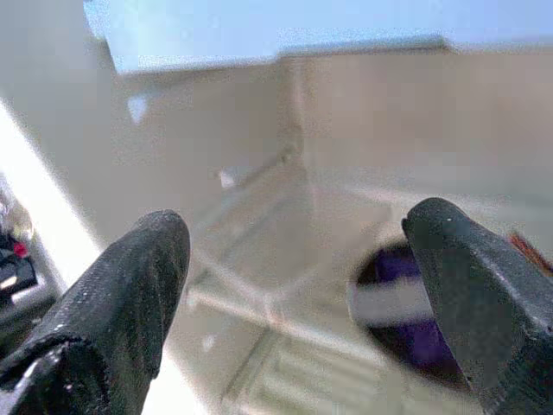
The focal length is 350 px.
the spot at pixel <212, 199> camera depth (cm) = 36.8
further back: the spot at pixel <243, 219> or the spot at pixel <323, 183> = spot at pixel <323, 183>
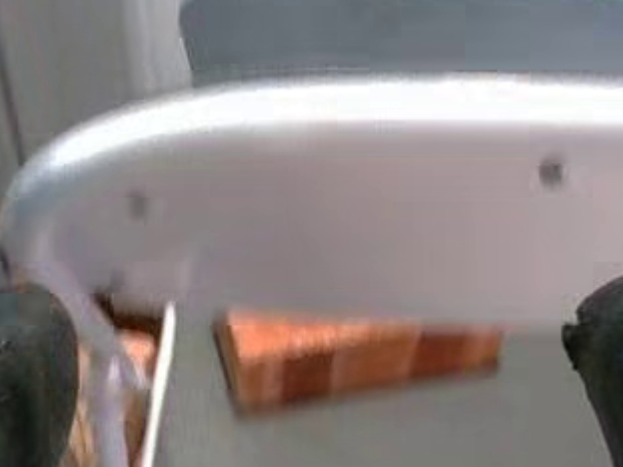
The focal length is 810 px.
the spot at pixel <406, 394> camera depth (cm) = 59.1
